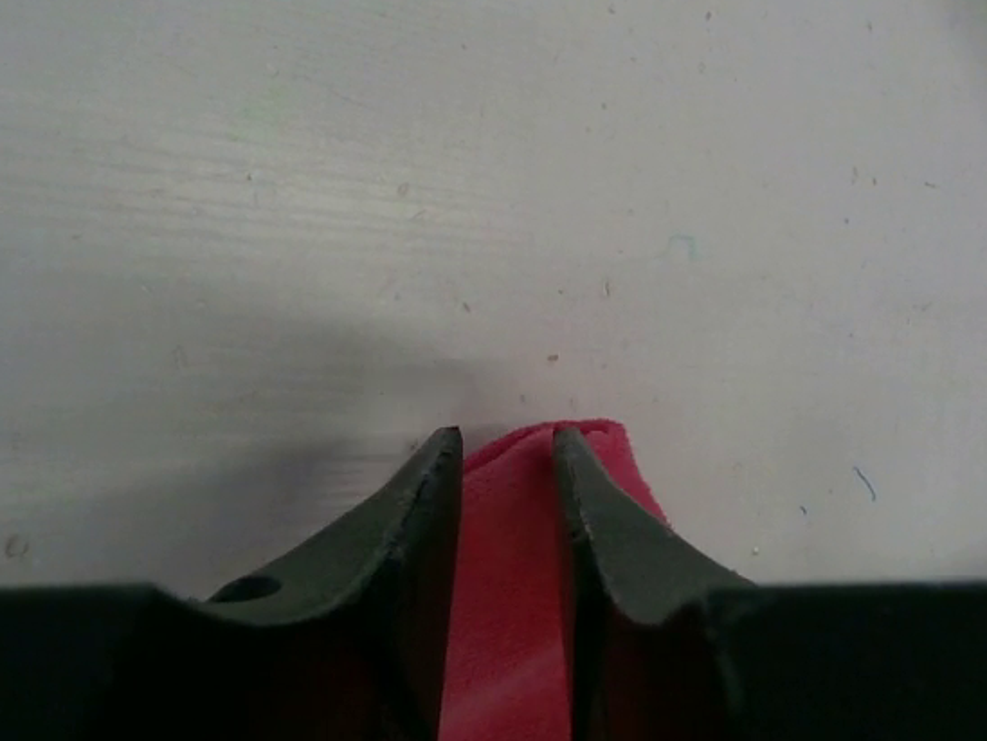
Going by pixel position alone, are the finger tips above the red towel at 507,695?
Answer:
Yes.
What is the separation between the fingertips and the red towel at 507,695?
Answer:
The straight-line distance between the gripper tips and the red towel at 507,695 is 0.090 m.
